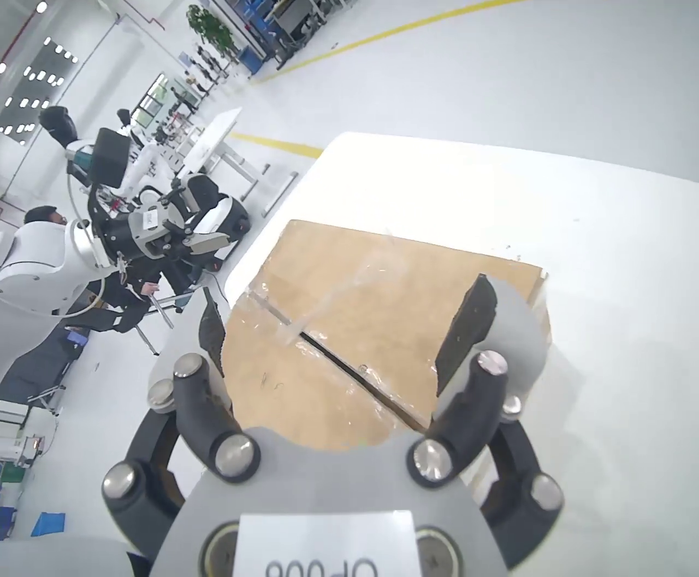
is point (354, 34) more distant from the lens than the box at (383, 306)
yes

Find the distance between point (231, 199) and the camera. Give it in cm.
approx. 219.7 centimetres

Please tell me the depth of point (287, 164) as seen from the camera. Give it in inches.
approx. 96.8 inches

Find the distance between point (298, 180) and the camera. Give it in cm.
approx. 218.1 centimetres

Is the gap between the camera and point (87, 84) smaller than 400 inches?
yes

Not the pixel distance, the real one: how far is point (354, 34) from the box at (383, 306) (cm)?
approx. 405.2 centimetres

